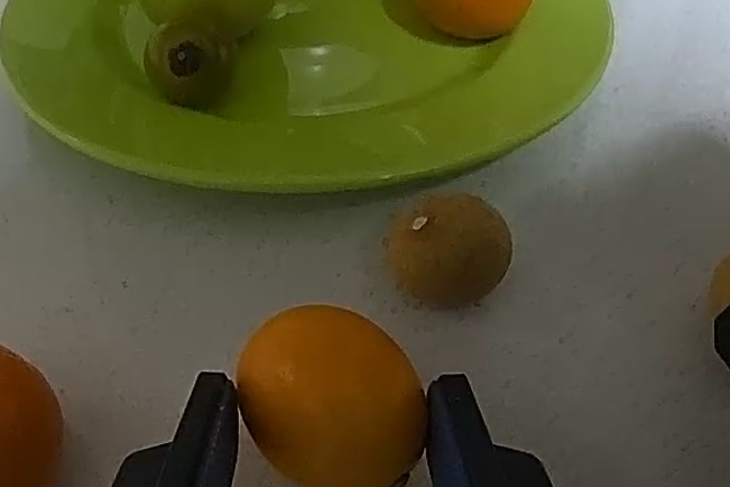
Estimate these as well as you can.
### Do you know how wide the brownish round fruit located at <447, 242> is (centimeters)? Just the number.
2.9

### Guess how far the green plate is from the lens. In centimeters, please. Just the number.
21.1

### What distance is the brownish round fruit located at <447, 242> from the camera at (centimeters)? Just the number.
15.1

